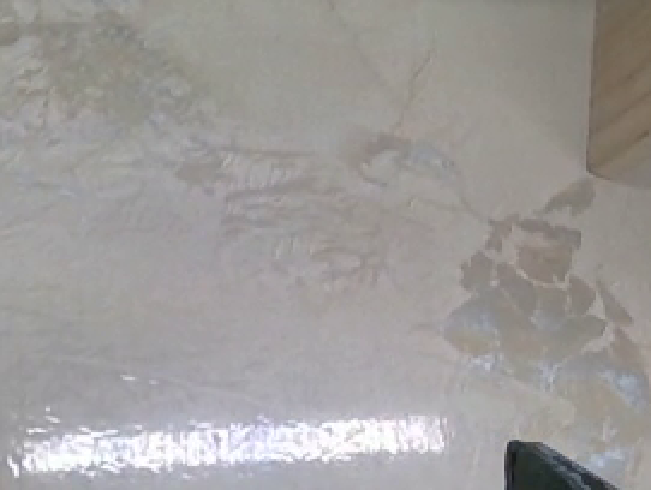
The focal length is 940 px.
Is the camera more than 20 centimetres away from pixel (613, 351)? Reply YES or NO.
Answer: YES
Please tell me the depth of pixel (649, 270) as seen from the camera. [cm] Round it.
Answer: Roughly 45 centimetres
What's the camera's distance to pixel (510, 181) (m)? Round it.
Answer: Roughly 0.43 metres
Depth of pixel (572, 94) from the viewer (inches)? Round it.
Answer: Roughly 18 inches
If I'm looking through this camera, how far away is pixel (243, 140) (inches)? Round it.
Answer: Roughly 15 inches
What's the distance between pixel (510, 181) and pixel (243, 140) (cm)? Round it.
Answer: Roughly 13 centimetres
